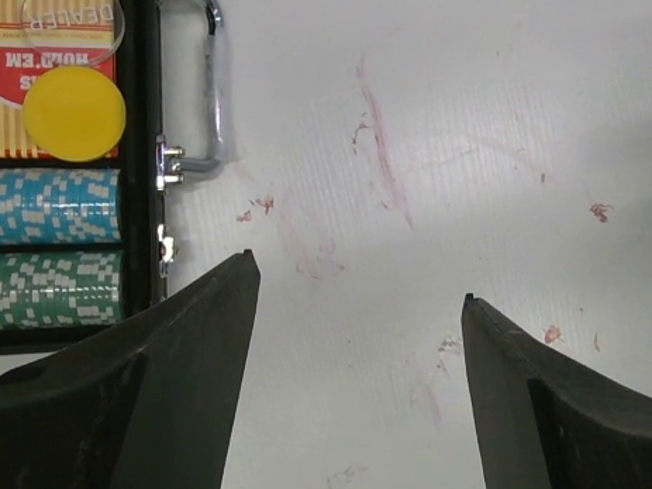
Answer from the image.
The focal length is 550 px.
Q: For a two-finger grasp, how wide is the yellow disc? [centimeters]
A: ~5.0 cm
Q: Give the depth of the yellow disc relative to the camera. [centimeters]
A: ~28.5 cm
